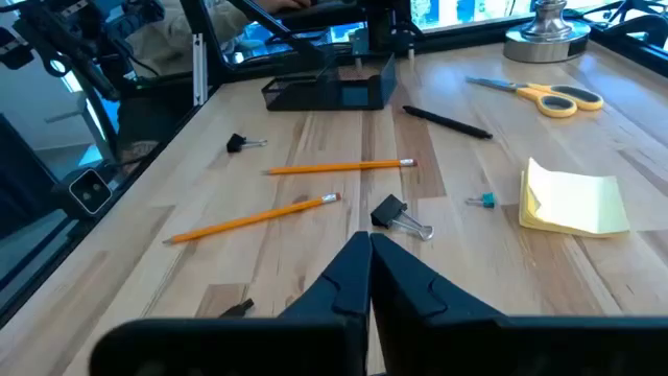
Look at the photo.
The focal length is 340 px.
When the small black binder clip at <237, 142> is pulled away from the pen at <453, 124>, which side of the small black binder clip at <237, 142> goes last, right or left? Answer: Right
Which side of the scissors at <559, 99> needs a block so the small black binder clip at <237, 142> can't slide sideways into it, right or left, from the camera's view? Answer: Left
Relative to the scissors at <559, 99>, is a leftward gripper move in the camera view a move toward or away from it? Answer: Away from
